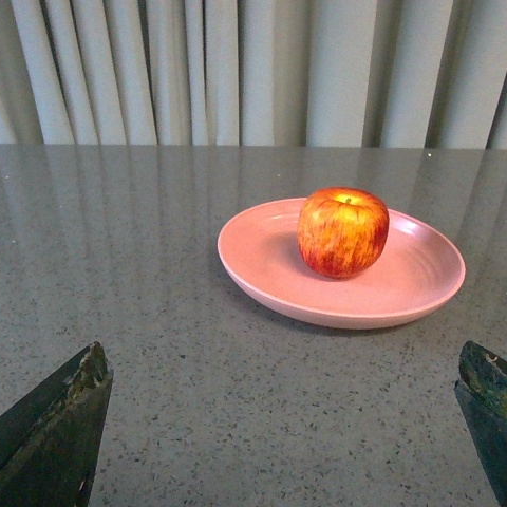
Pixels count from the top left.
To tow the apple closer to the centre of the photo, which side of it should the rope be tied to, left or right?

Left.

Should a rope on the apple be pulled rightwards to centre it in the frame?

No.

